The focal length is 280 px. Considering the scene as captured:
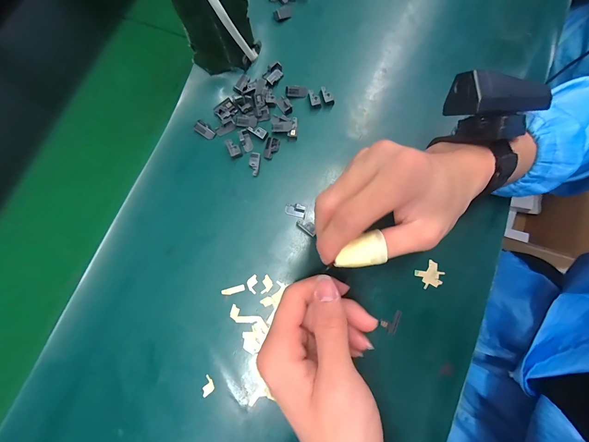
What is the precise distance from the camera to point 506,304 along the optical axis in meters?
0.364

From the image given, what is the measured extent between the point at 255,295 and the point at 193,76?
0.238 m

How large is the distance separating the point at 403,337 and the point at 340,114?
0.761ft

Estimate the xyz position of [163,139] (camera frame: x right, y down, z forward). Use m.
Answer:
(-0.139, -0.086, 0.303)

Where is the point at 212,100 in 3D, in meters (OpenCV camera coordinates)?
(-0.089, -0.130, 0.307)

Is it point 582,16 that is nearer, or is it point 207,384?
point 207,384

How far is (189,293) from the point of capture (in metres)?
0.269

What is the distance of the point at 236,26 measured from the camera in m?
0.268

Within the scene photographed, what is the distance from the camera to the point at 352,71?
1.036ft

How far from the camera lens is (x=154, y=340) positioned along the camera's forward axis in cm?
26.2

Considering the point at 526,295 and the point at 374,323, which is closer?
the point at 374,323

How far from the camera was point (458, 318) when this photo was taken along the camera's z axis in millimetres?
265

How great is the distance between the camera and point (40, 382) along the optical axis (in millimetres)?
252

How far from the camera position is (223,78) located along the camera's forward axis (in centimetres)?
30.7

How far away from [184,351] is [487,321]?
1.213 ft

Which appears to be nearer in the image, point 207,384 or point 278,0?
point 207,384

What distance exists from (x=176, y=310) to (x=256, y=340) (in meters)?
0.080

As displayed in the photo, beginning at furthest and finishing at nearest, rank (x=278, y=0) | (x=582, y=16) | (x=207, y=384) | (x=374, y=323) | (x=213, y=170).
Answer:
(x=582, y=16), (x=278, y=0), (x=213, y=170), (x=207, y=384), (x=374, y=323)

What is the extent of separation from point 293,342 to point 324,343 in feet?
0.069

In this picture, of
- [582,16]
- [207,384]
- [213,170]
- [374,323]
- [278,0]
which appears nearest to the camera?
[374,323]

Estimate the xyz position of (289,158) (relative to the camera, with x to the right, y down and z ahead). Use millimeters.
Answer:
(-6, -66, 299)

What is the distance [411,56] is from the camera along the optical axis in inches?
12.61

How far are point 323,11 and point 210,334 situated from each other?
14.80 inches
